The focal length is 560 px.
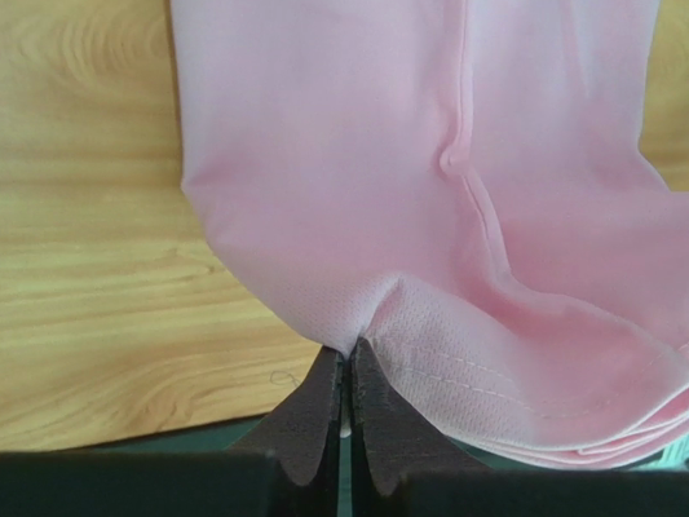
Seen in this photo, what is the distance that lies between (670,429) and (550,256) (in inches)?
3.17

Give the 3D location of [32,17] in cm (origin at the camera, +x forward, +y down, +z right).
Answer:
(18.6, -7.9, -10.2)

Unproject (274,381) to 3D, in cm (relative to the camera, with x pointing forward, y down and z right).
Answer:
(27.3, 6.1, -3.4)

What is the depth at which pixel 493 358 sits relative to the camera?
156 mm

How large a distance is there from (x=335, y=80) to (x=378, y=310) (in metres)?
0.123

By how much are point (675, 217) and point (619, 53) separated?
0.113 metres

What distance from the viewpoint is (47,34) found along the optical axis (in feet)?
0.619

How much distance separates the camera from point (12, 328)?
218mm

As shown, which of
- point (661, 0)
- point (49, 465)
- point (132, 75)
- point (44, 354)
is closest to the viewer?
point (49, 465)

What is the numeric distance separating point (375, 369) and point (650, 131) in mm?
264

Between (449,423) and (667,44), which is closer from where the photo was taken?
(449,423)

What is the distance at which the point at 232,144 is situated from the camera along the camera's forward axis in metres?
0.219

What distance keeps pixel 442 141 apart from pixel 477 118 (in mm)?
20

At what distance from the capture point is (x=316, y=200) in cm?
23.5

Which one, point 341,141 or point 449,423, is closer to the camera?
point 449,423

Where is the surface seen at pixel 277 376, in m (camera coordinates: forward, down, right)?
(0.273, 0.058, -0.033)

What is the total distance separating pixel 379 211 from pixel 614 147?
0.446 ft

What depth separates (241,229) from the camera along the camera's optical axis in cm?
21.4

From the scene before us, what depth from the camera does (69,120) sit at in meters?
0.200

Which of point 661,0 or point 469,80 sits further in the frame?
point 661,0

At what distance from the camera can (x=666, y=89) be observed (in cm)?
29.8

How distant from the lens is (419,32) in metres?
0.235

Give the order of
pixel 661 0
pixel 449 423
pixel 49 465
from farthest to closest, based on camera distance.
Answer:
pixel 661 0, pixel 449 423, pixel 49 465
